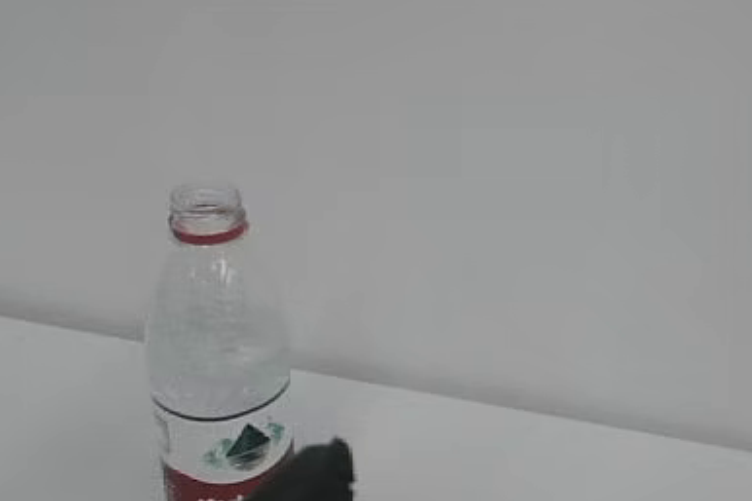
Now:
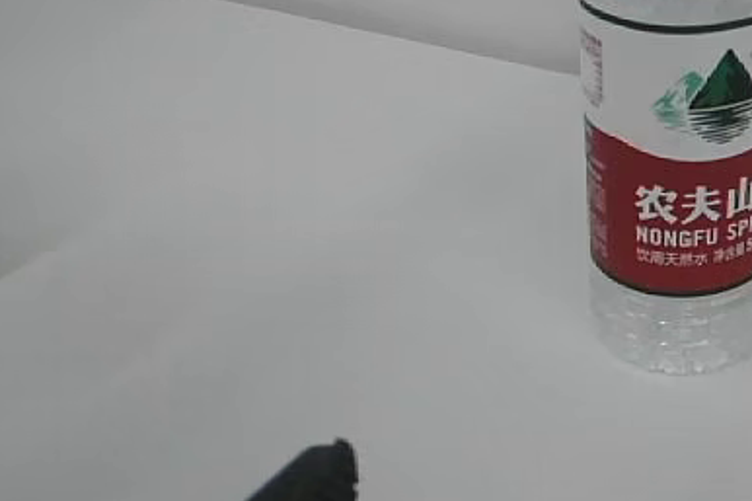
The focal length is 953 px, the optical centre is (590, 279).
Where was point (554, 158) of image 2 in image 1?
[137, 429]
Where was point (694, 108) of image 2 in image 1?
[229, 455]
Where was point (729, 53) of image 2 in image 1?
[248, 425]
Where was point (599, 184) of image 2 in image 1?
[172, 495]
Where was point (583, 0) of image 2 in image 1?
[155, 399]
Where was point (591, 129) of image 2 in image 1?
[165, 465]
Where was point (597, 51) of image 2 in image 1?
[165, 425]
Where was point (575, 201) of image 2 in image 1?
[157, 468]
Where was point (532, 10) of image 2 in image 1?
[110, 293]
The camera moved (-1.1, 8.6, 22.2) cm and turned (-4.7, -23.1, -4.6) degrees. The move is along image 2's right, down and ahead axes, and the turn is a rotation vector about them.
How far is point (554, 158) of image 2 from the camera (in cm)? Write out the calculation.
In image 1: (137, 429)
Lens distortion: small
Corrected for the turn = (137, 429) rotated by (4.7, 23.1, 4.6) degrees = (547, 320)
Parallax in y = 320 − 158 = 162 px
Pixels from centre = 320 − 279 = 41 px
Depth = (focal length × move down − pixels from centre × move ahead) / parallax = (953 × 8.6 − 41 × 22.2) / 162 = (8195.8 − 910.2) / 162 = 7285.6 / 162 = 45.0 cm
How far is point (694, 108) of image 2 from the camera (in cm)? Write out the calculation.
In image 1: (229, 455)
Lens distortion: small
Corrected for the turn = (229, 455) rotated by (4.7, 23.1, 4.6) degrees = (622, 353)
Parallax in y = 353 − 108 = 245 px
Pixels from centre = 353 − 279 = 74 px
Depth = (focal length × move down − pixels from centre × move ahead) / parallax = (953 × 8.6 − 74 × 22.2) / 245 = (8195.8 − 1642.8) / 245 = 6553 / 245 = 26.7 cm
